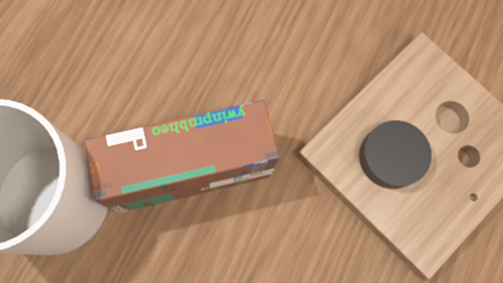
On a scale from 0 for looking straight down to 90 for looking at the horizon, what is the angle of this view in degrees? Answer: 13
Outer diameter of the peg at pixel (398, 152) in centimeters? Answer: 5
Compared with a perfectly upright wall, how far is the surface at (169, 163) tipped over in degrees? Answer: 90
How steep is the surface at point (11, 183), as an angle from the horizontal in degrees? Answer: 0
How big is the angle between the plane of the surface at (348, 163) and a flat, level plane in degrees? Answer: 0
